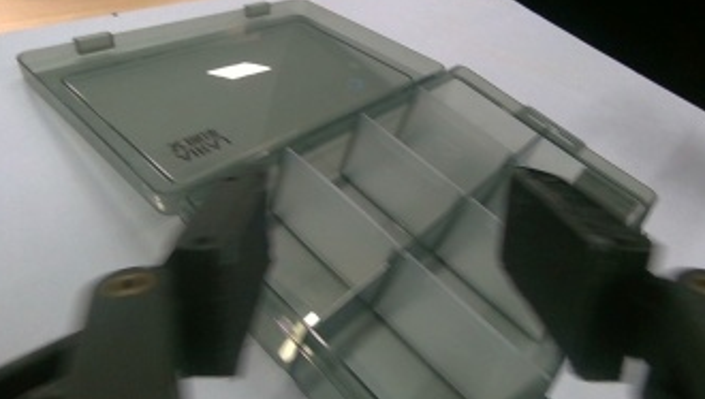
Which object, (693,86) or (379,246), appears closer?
(379,246)

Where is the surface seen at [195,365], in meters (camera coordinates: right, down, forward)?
(-0.025, 0.027, 0.074)

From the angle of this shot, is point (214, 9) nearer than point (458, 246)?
No

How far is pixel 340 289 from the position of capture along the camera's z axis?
0.201 metres

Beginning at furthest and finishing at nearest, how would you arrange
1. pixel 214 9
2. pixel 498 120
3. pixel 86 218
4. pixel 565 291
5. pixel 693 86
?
pixel 693 86 > pixel 214 9 > pixel 498 120 > pixel 86 218 > pixel 565 291

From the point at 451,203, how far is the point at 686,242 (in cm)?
19.5

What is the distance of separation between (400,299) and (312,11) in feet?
0.891

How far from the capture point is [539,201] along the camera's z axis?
91 mm

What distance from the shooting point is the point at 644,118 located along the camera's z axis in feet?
1.326

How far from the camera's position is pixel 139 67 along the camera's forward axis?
0.264m

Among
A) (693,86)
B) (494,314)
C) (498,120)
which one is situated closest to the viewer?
(494,314)

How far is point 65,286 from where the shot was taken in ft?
0.556

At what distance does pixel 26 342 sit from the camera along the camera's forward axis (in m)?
0.154

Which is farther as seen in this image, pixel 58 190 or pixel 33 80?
pixel 33 80

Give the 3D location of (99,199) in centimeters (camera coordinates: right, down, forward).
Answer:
(-11.0, 0.0, 19.8)

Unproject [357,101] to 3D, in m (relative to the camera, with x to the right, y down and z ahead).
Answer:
(0.003, -0.064, 0.301)

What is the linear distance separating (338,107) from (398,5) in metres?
0.186

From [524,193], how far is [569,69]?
1.281 ft

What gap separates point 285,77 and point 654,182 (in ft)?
0.897

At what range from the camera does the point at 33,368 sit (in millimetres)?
60

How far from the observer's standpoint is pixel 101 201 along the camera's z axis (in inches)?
7.79

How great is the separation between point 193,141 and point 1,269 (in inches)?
3.99

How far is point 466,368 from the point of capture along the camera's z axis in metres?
0.174
